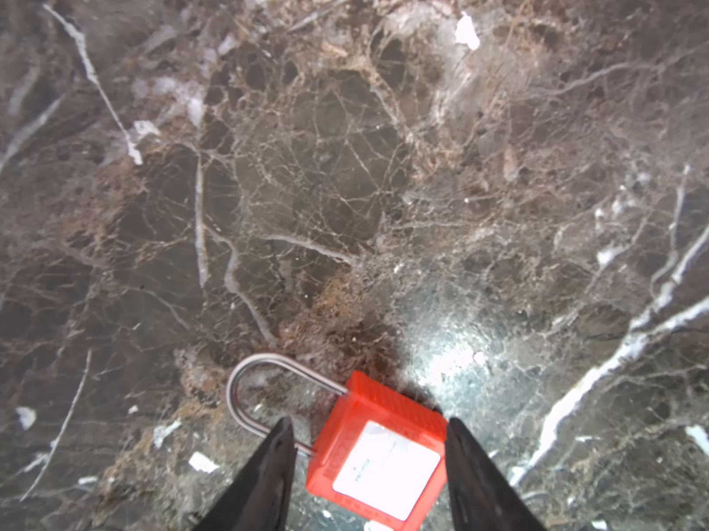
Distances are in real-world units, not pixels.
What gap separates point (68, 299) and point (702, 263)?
259 millimetres

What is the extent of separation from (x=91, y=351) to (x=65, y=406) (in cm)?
2.4

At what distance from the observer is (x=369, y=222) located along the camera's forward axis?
0.117 metres

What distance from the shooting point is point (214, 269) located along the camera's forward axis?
0.385 ft

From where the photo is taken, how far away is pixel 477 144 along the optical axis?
0.114 metres

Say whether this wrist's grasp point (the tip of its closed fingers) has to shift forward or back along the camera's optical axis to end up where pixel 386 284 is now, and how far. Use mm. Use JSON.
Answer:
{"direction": "forward", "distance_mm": 26}

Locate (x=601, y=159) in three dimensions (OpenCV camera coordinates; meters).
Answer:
(0.100, -0.040, 0.116)

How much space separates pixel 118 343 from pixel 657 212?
0.224 metres

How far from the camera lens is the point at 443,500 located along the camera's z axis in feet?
0.431

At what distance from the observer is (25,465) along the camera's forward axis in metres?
0.124

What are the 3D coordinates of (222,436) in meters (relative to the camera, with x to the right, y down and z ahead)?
(-0.054, 0.066, 0.125)

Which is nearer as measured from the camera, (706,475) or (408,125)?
(408,125)

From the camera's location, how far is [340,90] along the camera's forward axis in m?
0.111

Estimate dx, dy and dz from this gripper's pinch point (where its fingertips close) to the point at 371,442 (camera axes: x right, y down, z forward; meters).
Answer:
(0.003, 0.007, 0.010)

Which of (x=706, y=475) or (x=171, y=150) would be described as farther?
(x=706, y=475)

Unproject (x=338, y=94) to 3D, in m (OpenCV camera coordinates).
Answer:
(-0.006, -0.059, 0.111)

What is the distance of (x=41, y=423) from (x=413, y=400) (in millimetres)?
148

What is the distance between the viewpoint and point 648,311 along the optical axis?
12.4 centimetres

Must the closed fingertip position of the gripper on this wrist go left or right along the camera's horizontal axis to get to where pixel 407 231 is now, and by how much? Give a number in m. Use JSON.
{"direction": "right", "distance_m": 0.018}

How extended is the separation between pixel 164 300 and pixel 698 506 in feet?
0.846

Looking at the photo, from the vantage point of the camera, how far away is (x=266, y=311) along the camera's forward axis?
120mm

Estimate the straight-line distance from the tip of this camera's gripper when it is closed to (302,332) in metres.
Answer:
0.044

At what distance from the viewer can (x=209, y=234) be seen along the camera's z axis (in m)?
0.116

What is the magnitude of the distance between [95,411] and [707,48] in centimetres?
27.8

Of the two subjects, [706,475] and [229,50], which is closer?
[229,50]
